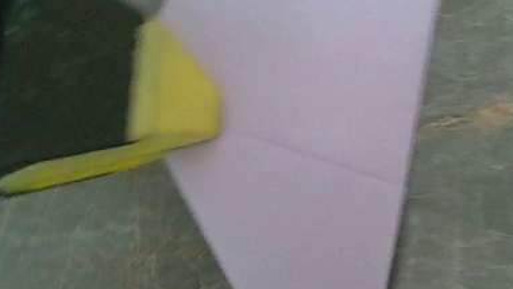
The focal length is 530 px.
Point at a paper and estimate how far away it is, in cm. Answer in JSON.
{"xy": [307, 19], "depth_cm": 20.3}
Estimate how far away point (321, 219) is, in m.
0.18
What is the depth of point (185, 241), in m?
0.21
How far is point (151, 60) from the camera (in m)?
0.14
